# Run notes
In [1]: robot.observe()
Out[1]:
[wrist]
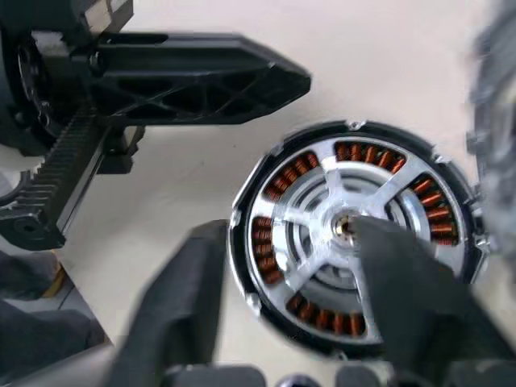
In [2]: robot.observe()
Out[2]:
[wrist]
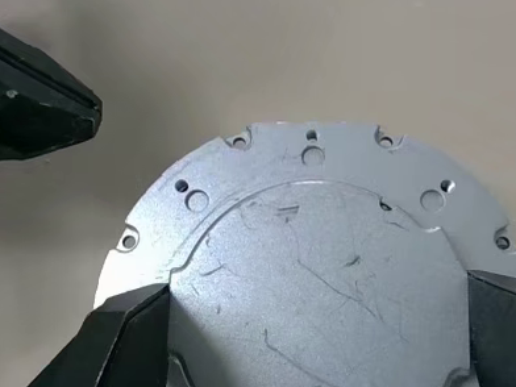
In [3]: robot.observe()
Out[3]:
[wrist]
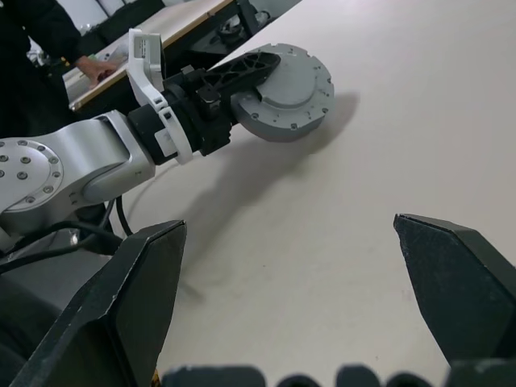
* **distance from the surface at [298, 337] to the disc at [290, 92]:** 179mm
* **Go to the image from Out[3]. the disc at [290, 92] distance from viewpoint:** 254mm
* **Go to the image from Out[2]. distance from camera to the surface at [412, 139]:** 105mm
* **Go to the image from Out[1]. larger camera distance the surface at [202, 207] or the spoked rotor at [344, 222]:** the surface at [202, 207]
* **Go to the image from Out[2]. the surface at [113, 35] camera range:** 180mm
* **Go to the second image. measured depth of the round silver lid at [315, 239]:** 98mm
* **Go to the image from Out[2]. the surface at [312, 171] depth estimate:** 103mm
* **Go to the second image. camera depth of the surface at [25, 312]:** 158mm
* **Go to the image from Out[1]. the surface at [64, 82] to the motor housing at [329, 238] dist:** 106mm
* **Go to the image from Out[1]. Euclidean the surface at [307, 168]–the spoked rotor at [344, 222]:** 26mm
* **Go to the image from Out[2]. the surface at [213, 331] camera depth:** 95mm
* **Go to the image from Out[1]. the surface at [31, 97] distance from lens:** 103mm
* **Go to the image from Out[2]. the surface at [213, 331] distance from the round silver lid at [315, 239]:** 26mm
